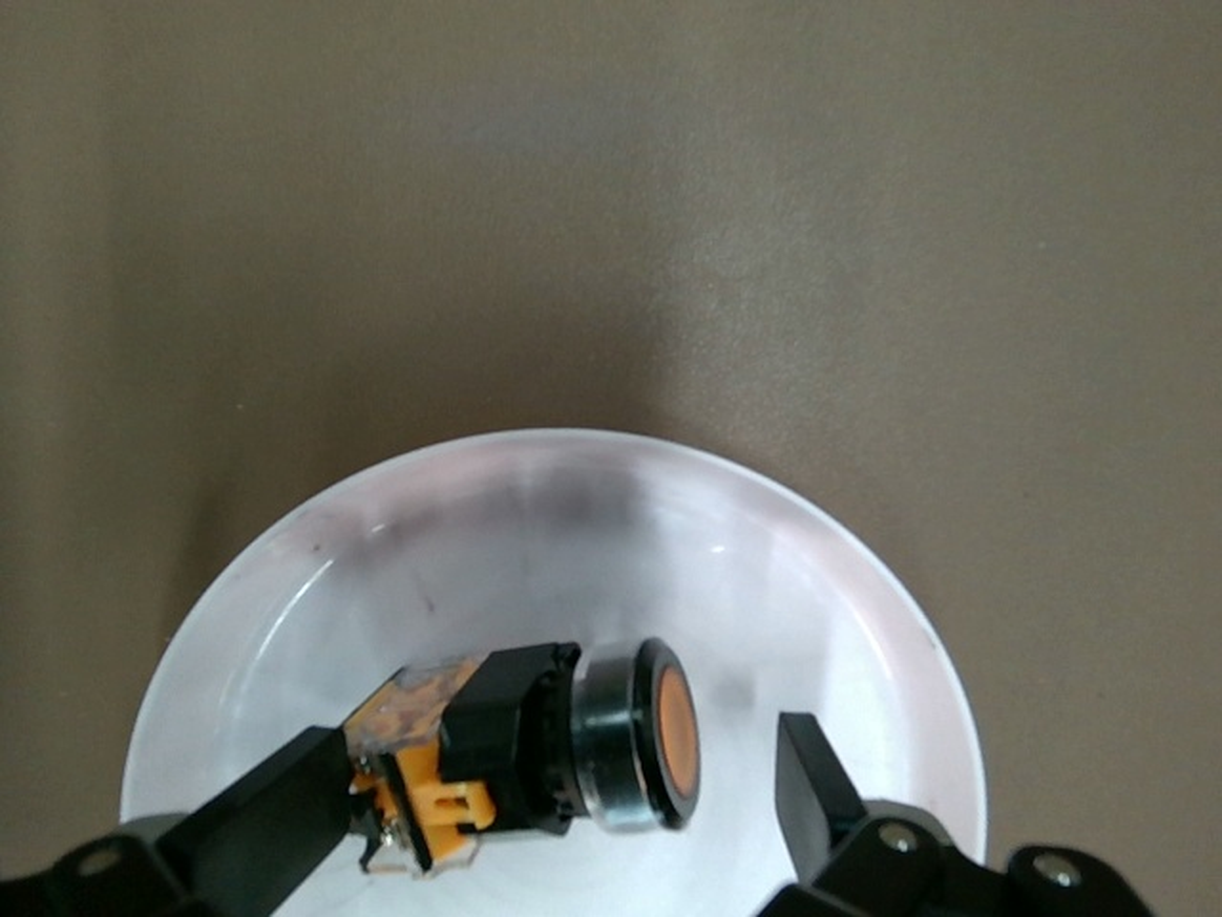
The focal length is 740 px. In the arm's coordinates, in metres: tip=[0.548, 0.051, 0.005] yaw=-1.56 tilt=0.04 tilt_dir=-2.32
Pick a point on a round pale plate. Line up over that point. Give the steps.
Round pale plate: at (527, 535)
Going straight down, the gripper lands at: (567, 730)
Offset right in the picture ≈ -0.008 m
Offset up in the picture ≈ 0.043 m
Picture right, in the arm's axes = (cos(yaw), sin(yaw)) = (cos(-1.56), sin(-1.56)) = (0.011, -1.000)
Picture up, in the arm's axes = (-sin(yaw), cos(yaw)) = (1.000, 0.011)
Move = offset right × picture right + offset up × picture up = -0.008 × (0.011, -1.000) + 0.043 × (1.000, 0.011) = (0.043, 0.008) m
Goal = tip + move = (0.548, 0.051) + (0.043, 0.008) = (0.591, 0.059) m
Length of the move = √(0.043² + 0.008²) = 0.044 m
Lined up before the move (within 0.02 m)? 0.044 ≥ 0.02, so no
